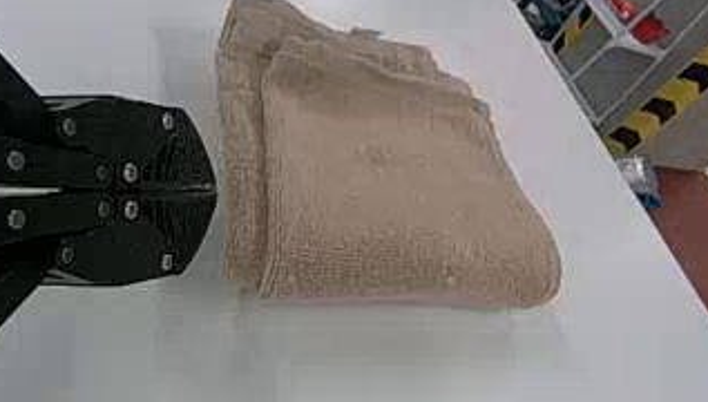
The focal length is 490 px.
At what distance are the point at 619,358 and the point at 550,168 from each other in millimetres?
170

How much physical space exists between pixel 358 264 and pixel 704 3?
88.02 inches

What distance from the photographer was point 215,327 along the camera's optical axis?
0.755ft

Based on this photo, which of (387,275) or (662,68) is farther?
(662,68)

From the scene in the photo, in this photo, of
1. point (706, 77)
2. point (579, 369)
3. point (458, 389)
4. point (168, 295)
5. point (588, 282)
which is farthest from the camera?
point (706, 77)

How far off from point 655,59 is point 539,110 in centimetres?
189.0

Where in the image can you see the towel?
(400, 179)

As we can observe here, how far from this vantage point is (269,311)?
0.245 meters

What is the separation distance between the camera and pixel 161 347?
0.216 meters

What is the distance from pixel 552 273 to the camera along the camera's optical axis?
0.283m

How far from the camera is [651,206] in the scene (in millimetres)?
1937

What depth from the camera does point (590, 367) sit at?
0.310 metres

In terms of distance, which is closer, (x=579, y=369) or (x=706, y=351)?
(x=579, y=369)

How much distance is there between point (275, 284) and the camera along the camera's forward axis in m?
0.223

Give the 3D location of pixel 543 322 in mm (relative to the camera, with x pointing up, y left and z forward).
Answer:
(-80, -125, 315)

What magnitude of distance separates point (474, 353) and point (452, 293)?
4.7 cm

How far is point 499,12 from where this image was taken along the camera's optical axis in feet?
1.894

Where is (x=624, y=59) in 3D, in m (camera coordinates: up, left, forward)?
(0.631, -1.202, 2.070)
